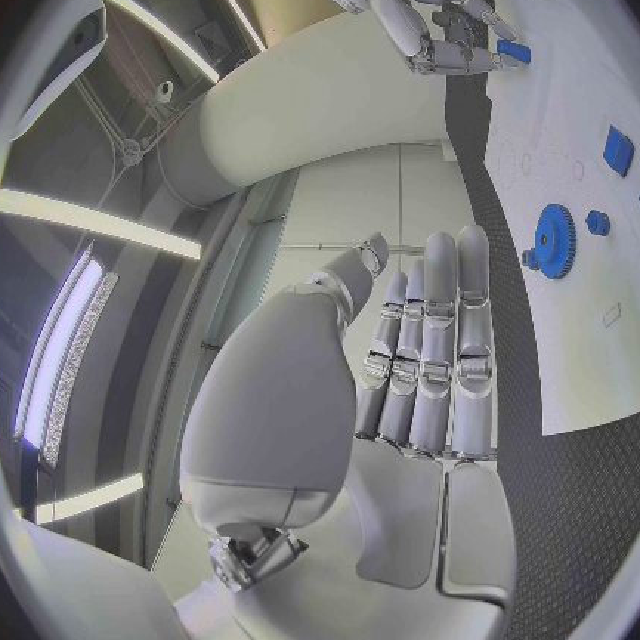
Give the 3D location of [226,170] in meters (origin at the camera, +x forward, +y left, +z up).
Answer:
(1.345, 0.748, 0.935)

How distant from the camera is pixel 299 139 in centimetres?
108.6

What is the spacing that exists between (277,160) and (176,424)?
1665 millimetres

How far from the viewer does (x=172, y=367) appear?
1.282 meters

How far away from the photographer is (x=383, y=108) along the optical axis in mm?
819

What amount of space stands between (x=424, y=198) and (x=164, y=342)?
198.6 centimetres

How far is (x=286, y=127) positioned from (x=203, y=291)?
1106 mm

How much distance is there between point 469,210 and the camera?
950 mm

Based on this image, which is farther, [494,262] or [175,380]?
[175,380]

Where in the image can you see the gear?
[552, 240]

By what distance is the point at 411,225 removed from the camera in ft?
3.561

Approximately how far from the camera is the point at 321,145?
1102mm

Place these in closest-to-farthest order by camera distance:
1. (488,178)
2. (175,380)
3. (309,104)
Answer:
1. (488,178)
2. (309,104)
3. (175,380)

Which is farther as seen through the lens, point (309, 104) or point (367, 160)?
point (367, 160)

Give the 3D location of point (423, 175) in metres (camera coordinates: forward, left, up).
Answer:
(1.154, -0.707, 0.821)

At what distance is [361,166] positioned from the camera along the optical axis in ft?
4.502

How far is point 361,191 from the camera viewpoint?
4.246ft

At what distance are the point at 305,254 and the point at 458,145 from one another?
3.377 ft
